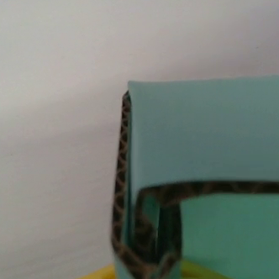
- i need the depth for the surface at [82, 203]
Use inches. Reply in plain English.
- The distance between the lens and the surface at [82, 203] is 5.8 in.
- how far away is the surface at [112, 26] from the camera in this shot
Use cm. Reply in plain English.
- The camera is separated from the surface at [112, 26] by 21.9 cm.
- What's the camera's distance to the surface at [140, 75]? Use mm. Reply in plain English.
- The distance between the lens and the surface at [140, 75] is 193 mm.
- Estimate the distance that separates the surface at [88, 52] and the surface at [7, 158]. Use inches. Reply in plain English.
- Straight-line distance, the surface at [88, 52] to the surface at [7, 158]: 3.3 in.
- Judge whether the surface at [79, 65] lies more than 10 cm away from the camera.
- yes
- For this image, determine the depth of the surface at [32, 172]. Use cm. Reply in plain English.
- From where the picture was taken, the surface at [32, 172] is about 15.7 cm away.
